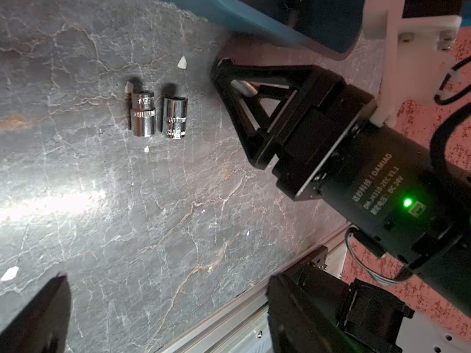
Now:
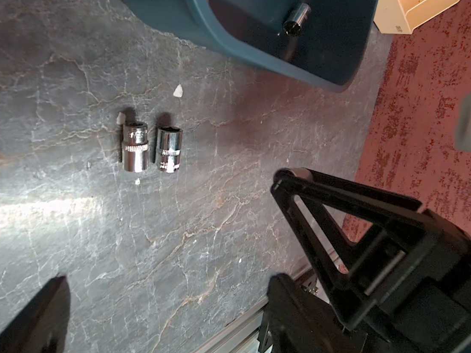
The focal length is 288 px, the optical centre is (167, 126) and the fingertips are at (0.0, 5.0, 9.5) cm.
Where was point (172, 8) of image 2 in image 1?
out of view
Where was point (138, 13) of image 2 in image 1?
out of view
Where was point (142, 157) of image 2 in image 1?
[150, 123]
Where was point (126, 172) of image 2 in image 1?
[135, 138]
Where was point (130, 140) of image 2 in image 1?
[138, 106]
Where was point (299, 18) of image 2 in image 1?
out of view
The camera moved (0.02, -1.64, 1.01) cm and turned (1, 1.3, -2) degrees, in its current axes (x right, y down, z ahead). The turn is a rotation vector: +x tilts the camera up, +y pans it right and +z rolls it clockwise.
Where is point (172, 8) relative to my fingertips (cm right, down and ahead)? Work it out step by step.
Match in image 1: out of view, so can't triangulate
Depth ≈ 11.8 cm
Right of the camera ≈ 0.2 cm
Down from the camera ≈ -4.5 cm
From the fingertips = (right, down, depth) − fingertips = (0.2, -4.5, 11.8) − (0.0, 5.0, 9.5) = (0.2, -9.5, 2.3) cm
Between the fingers? no
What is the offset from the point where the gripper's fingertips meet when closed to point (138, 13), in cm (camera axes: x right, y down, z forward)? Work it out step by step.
Match in image 1: out of view, so can't triangulate
Depth ≈ 14.6 cm
Right of the camera ≈ -1.5 cm
Down from the camera ≈ -5.4 cm
From the fingertips = (right, down, depth) − fingertips = (-1.5, -5.4, 14.6) − (0.0, 5.0, 9.5) = (-1.5, -10.4, 5.1) cm
Between the fingers? no
